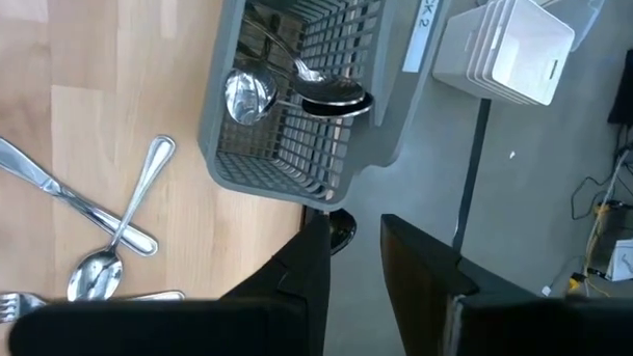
Distance from the spot at (532, 56) to the spot at (403, 289) in feet? A rough figure will do.
5 ft.
quick check: the spot at (474, 188) or the spot at (450, 51) closer to cam?
The spot at (450, 51).
Please report the distance between the lens and the spot at (532, 56). (Unit: feet) A rough figure will do.
4 ft.
For the log: distance between the spot at (291, 21) and the spot at (600, 132) in feet? A rough figure will do.
8 ft.
Is it the case that the spot at (291, 21) is closer to the camera than the spot at (600, 132)? (yes/no)
Yes.
Range to the spot at (395, 334) in feet? A rough figure will do.
6 ft.
